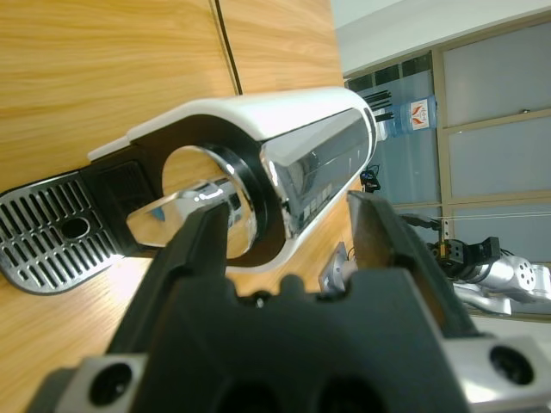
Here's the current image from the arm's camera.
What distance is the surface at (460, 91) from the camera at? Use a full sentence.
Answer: In camera coordinates, the surface at (460, 91) has a depth of 2349 mm.
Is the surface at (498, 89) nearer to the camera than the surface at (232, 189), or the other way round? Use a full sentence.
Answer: In this photo, of the surface at (232, 189) and the surface at (498, 89), the one closer to the camera is the surface at (232, 189).
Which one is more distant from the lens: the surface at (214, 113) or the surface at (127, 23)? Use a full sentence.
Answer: Of the surface at (214, 113) and the surface at (127, 23), the more distant from the viewpoint is the surface at (127, 23).
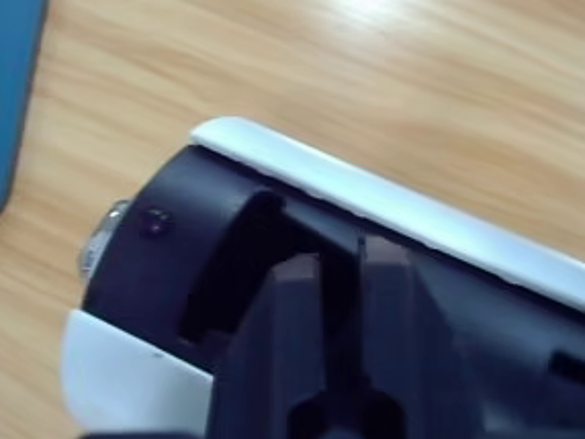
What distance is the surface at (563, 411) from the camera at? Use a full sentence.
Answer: In camera coordinates, the surface at (563, 411) has a depth of 122 mm.
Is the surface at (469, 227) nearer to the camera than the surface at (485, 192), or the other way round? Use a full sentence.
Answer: In this photo, of the surface at (485, 192) and the surface at (469, 227), the one closer to the camera is the surface at (469, 227).
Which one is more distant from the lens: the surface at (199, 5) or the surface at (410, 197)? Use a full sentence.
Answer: Of the surface at (199, 5) and the surface at (410, 197), the more distant from the viewpoint is the surface at (199, 5).
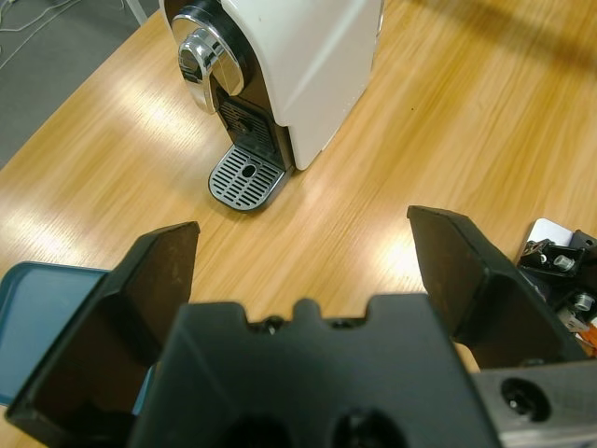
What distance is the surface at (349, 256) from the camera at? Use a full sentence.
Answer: In camera coordinates, the surface at (349, 256) has a depth of 336 mm.
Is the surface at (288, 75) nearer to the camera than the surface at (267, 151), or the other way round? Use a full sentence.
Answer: In this photo, of the surface at (267, 151) and the surface at (288, 75), the one closer to the camera is the surface at (288, 75).
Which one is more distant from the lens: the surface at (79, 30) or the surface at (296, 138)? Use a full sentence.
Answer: Of the surface at (79, 30) and the surface at (296, 138), the more distant from the viewpoint is the surface at (79, 30).
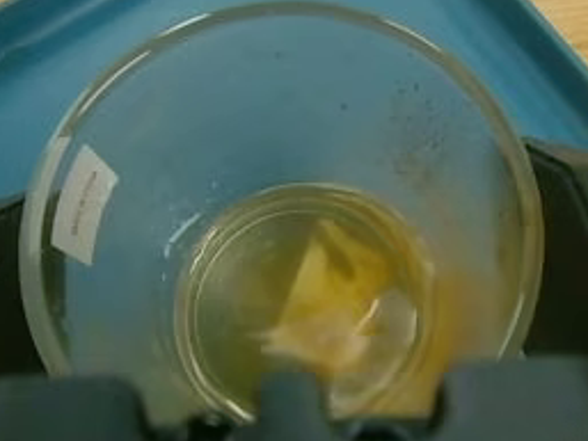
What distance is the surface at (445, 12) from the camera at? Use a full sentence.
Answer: In camera coordinates, the surface at (445, 12) has a depth of 192 mm.
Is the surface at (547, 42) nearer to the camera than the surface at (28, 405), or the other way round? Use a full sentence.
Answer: In this photo, of the surface at (28, 405) and the surface at (547, 42), the one closer to the camera is the surface at (28, 405).
